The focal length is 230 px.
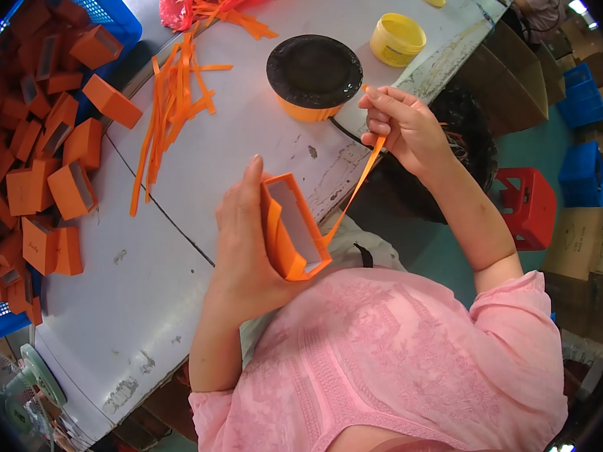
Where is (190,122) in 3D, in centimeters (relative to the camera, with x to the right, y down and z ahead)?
(-16.9, -15.6, 29.8)

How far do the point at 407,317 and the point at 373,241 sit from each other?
0.836 feet

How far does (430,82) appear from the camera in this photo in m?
0.312

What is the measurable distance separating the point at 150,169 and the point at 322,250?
0.935 ft

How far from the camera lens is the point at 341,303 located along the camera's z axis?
29.1cm

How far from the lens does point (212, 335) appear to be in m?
0.217

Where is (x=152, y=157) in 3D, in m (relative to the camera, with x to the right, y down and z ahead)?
(-0.229, -0.104, 0.293)

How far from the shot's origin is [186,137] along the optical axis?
0.981 feet

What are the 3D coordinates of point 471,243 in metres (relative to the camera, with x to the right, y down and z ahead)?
(0.231, 0.025, 0.252)

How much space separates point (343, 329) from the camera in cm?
23.3

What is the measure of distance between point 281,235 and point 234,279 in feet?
0.189

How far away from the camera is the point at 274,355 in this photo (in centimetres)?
24.9

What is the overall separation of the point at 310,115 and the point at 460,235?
268 millimetres

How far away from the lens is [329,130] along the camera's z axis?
0.307m

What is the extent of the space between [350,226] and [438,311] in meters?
0.403

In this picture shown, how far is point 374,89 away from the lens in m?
0.222

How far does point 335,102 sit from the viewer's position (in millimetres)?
234

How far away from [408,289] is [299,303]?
0.497 ft
